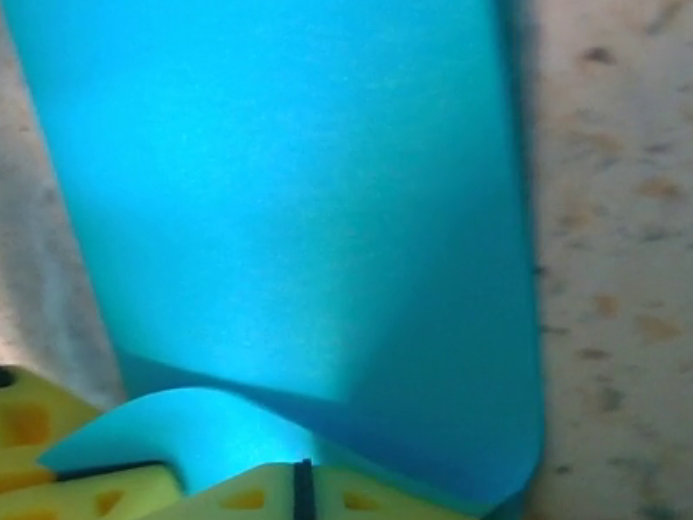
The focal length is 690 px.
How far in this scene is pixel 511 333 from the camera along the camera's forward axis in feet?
0.229

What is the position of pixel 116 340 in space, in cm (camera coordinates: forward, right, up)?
(13.8, -4.7, -1.6)

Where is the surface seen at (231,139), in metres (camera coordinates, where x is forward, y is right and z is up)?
(0.089, -0.015, 0.016)

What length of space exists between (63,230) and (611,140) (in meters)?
0.121

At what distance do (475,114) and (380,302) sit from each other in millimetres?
25

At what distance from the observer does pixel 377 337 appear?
0.082 m

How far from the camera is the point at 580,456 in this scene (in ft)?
0.233

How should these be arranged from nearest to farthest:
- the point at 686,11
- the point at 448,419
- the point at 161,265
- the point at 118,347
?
1. the point at 686,11
2. the point at 448,419
3. the point at 161,265
4. the point at 118,347

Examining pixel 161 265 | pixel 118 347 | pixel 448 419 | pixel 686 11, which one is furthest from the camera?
pixel 118 347

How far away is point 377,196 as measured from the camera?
0.245 feet

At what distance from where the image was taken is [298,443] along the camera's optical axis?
0.333ft

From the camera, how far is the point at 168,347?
0.400 feet

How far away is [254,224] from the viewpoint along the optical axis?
0.092 m

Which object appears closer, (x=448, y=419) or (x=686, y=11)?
(x=686, y=11)

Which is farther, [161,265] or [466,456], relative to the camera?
[161,265]

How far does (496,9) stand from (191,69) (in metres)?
0.046

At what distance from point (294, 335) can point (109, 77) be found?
0.052 meters

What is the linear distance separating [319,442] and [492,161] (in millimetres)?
51

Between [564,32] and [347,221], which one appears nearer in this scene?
[564,32]

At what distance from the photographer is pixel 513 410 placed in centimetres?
7.3

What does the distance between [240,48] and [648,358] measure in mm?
56

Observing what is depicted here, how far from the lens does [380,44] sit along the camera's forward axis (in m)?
0.068

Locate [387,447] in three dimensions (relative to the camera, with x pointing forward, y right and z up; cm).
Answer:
(8.8, 0.5, -2.4)
